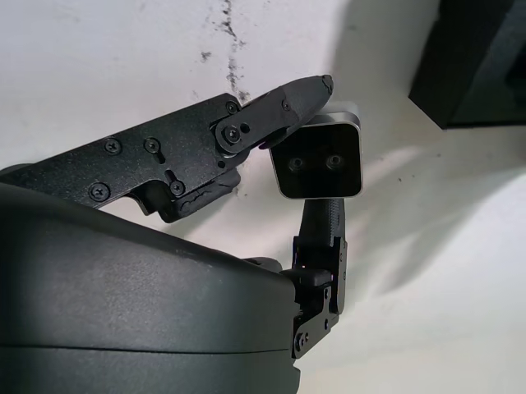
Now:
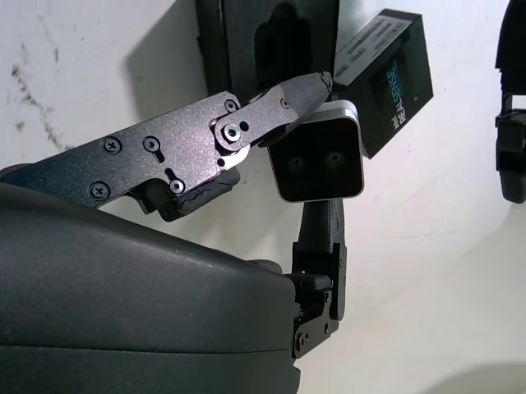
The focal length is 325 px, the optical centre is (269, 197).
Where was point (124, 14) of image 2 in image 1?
out of view
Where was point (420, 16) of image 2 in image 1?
out of view
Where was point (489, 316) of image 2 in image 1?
out of view
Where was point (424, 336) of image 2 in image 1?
[477, 379]
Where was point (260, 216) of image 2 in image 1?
[393, 219]
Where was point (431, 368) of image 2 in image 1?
out of view
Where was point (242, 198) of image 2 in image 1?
[386, 196]
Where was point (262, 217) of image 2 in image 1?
[394, 221]
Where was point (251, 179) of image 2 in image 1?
[407, 179]
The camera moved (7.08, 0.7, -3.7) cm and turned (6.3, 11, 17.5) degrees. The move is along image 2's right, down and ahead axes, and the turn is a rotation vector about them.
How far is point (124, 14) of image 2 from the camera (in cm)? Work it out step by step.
Match in image 1: out of view, so can't triangulate
Estimated depth ≈ 19.0 cm
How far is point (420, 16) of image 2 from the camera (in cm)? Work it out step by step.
Match in image 1: out of view, so can't triangulate
Estimated depth ≈ 25.5 cm
